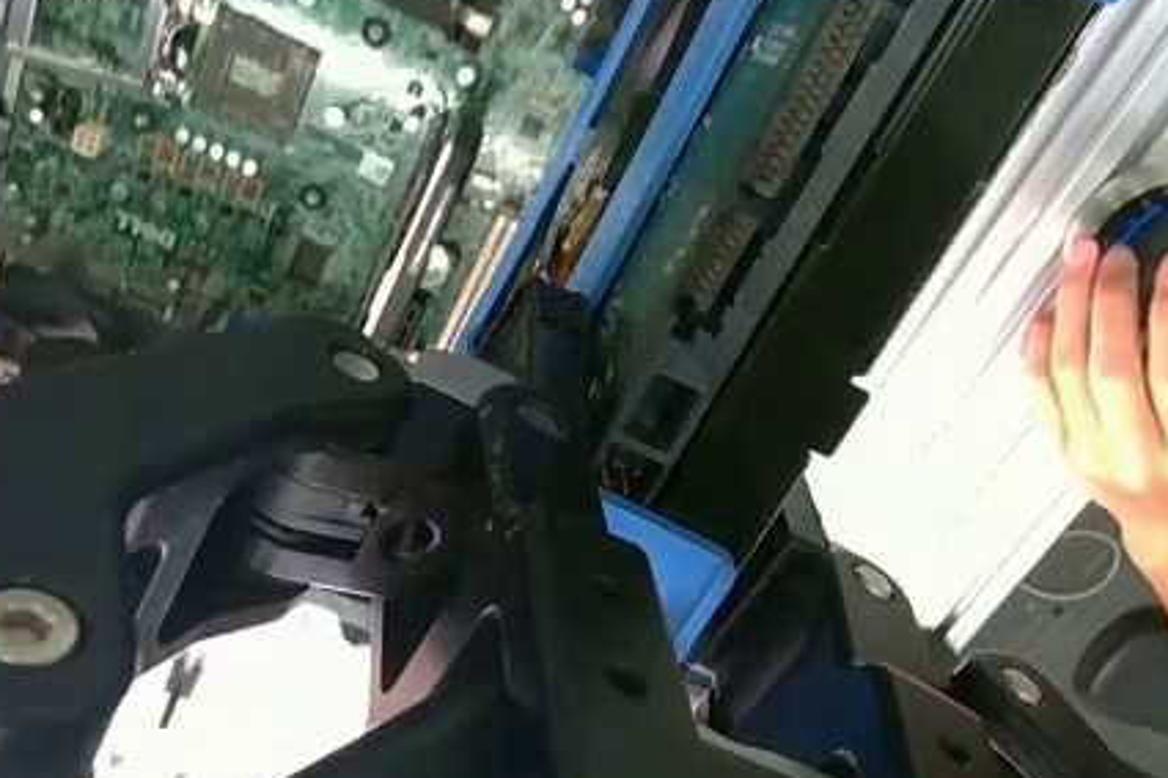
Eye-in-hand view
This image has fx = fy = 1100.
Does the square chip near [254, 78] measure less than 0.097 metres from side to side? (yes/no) yes
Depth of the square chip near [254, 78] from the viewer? 0.435 metres
